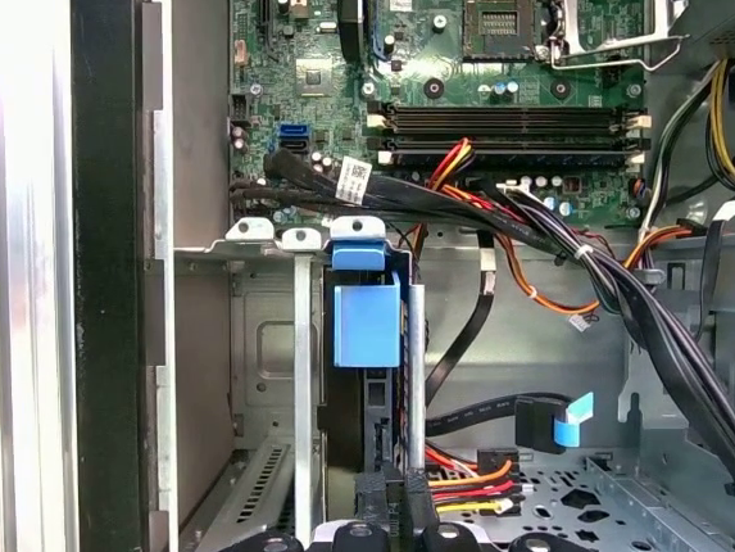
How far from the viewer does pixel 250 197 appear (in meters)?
0.260

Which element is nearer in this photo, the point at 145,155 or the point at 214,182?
the point at 145,155

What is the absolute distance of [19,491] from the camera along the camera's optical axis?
1.055 feet

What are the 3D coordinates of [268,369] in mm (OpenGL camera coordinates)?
(-61, -58, -315)

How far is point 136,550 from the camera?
0.476ft

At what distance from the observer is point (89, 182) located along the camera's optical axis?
0.473ft

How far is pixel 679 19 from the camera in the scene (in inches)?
10.92

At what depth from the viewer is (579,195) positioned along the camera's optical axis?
302 millimetres

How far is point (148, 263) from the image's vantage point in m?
0.149

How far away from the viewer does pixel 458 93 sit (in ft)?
0.989

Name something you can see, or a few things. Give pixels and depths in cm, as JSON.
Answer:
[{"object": "green motherboard", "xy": [445, 67], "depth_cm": 30.1}, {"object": "small white sticker", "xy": [353, 175], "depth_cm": 22.7}]

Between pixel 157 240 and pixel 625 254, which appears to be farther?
pixel 625 254

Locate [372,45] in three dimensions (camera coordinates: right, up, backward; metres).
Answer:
(0.003, 0.129, -0.288)

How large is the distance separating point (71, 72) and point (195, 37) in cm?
11.1

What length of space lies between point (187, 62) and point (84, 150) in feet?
0.344

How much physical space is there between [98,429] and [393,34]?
0.856 feet

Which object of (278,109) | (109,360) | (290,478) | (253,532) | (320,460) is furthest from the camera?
(278,109)
